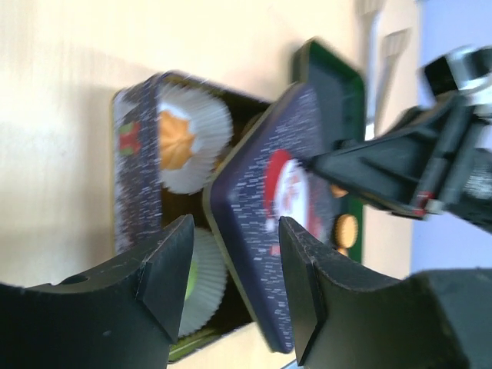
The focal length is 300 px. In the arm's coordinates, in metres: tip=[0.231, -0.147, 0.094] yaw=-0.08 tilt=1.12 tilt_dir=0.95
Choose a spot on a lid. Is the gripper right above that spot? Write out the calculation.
Lid: pixel (262, 184)
Going straight down, the gripper lands at: (221, 219)
Gap right in the picture: about 0.033 m
Gap up in the picture: about 0.019 m
Picture right, in the arm's axes = (cos(yaw), sin(yaw)) = (cos(-0.08), sin(-0.08)) = (0.997, -0.080)
Picture up, in the arm's axes = (-sin(yaw), cos(yaw)) = (0.080, 0.997)
Move = gap right * picture right + gap up * picture up = 0.033 * (0.997, -0.080) + 0.019 * (0.080, 0.997) = (0.034, 0.016) m
Goal = tip + move = (0.231, -0.147) + (0.034, 0.016) = (0.265, -0.131) m
Length of the move = sqrt(0.034^2 + 0.016^2) = 0.038 m
Lined up (within 0.02 m)? 0.038 >= 0.02, so no
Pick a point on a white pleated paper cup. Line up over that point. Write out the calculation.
White pleated paper cup: pixel (202, 303)
Going straight down, the gripper lands at: (221, 219)
Gap right in the picture: about 0.019 m (measured in the arm's xy plane; from this camera angle, the point appears left of the landing spot)
Gap up in the picture: about -0.061 m
Picture right, in the arm's axes = (cos(yaw), sin(yaw)) = (cos(-0.08), sin(-0.08)) = (0.997, -0.080)
Picture up, in the arm's axes = (-sin(yaw), cos(yaw)) = (0.080, 0.997)
Move = gap right * picture right + gap up * picture up = 0.019 * (0.997, -0.080) + (-0.061) * (0.080, 0.997) = (0.014, -0.062) m
Goal = tip + move = (0.231, -0.147) + (0.014, -0.062) = (0.245, -0.209) m
Length of the move = sqrt(0.014^2 + (-0.062)^2) = 0.064 m
Lined up before moving (within 0.02 m)? 0.064 >= 0.02, so no
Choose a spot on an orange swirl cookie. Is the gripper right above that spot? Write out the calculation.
Orange swirl cookie: pixel (177, 138)
Going straight down, the gripper lands at: (221, 219)
Gap right in the picture: about 0.000 m
Gap up in the picture: about 0.046 m
Picture right, in the arm's axes = (cos(yaw), sin(yaw)) = (cos(-0.08), sin(-0.08)) = (0.997, -0.080)
Picture up, in the arm's axes = (-sin(yaw), cos(yaw)) = (0.080, 0.997)
Move = gap right * picture right + gap up * picture up = 0.000 * (0.997, -0.080) + 0.046 * (0.080, 0.997) = (0.004, 0.046) m
Goal = tip + move = (0.231, -0.147) + (0.004, 0.046) = (0.235, -0.101) m
Length of the move = sqrt(0.004^2 + 0.046^2) = 0.046 m
Lined up (within 0.02 m)? 0.046 >= 0.02, so no
